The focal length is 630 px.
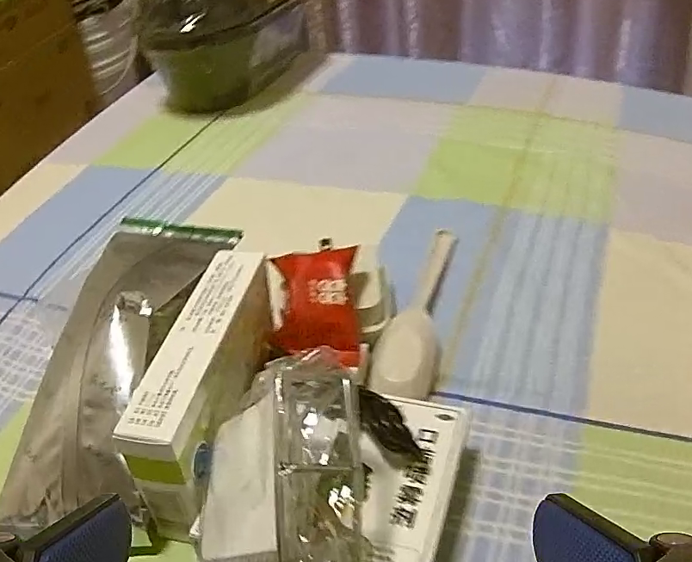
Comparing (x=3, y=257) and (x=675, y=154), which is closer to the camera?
(x=3, y=257)

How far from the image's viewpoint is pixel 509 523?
256 mm

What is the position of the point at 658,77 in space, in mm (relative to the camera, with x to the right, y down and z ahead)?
(731, -494, 1344)

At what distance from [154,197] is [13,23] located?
88.8cm

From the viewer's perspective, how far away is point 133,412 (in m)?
0.23

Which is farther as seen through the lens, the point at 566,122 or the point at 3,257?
the point at 566,122

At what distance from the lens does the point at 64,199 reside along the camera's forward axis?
0.50m

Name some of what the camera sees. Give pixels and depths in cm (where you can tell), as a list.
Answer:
- white scoop (417, 342): 32.4 cm
- clear plastic case (313, 465)
- red sachet (313, 301): 31.0 cm
- flat green-edged box (395, 550): 21.8 cm
- white-and-green carton (188, 387): 23.6 cm
- silver foil pouch (95, 387): 25.9 cm

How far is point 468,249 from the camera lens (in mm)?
409

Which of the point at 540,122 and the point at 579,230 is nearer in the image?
the point at 579,230

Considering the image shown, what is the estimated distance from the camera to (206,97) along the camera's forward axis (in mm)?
593

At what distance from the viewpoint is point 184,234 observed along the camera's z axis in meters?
0.34

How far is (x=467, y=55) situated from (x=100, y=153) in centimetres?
117.2

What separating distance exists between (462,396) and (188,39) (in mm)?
403

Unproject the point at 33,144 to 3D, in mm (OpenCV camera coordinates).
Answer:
(-631, -293, 1194)

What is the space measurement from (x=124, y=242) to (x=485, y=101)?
0.38 meters

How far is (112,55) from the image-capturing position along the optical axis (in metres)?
1.44

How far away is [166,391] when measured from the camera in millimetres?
235
